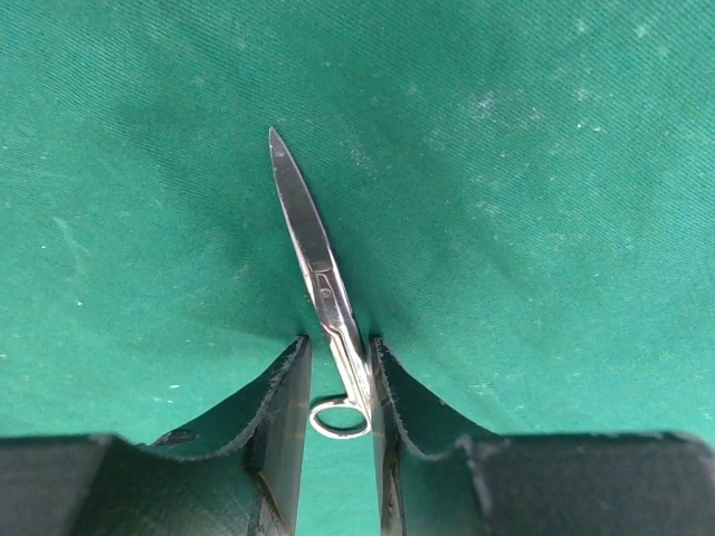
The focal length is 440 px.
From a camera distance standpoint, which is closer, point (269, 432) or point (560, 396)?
point (269, 432)

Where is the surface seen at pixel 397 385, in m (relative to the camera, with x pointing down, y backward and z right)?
(0.026, -0.100, 0.007)

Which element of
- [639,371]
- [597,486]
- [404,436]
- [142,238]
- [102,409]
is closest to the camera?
[597,486]

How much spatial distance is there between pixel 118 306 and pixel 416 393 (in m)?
0.098

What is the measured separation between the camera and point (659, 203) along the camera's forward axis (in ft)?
0.351

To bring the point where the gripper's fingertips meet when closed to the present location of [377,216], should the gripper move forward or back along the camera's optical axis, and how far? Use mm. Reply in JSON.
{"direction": "back", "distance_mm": 37}

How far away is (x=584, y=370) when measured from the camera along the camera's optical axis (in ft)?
0.512

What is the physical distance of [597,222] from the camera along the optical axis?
0.366ft

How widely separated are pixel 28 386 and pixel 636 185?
215 mm

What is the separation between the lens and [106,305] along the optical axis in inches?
5.29

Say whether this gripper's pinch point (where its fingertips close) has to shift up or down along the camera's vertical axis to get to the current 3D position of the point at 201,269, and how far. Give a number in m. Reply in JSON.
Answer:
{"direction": "up", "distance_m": 0.025}

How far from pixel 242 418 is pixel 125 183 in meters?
0.064

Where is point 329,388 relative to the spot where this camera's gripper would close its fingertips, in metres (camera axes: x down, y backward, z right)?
(0.020, -0.017, -0.005)

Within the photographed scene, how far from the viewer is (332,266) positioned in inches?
4.74

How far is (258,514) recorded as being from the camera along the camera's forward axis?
0.070 m

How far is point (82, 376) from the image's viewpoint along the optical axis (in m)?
0.161

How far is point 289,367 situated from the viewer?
11.3cm

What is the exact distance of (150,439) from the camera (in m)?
0.196

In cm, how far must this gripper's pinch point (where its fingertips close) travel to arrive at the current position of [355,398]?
3.0

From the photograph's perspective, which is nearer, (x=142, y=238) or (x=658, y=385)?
(x=142, y=238)

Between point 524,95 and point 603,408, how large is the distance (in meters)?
0.139

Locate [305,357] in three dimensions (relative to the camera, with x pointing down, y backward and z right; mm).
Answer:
(27, -135, -18)

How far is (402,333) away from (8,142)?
115 millimetres

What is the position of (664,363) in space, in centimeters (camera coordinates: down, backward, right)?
(3.3, -15.3, 10.6)

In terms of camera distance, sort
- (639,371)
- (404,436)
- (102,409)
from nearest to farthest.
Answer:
(404,436), (639,371), (102,409)

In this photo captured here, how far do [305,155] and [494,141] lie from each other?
4.3 centimetres

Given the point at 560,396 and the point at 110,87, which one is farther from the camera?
the point at 560,396
